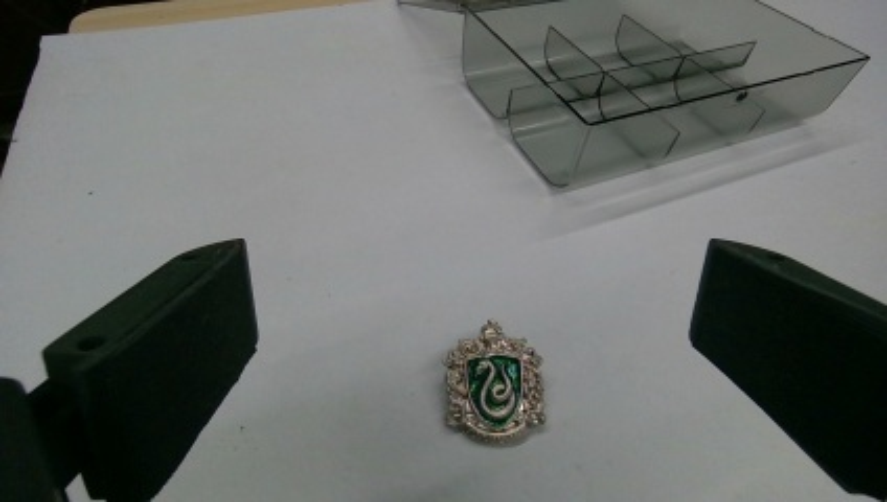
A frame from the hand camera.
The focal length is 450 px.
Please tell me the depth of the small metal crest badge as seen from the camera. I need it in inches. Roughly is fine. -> 6
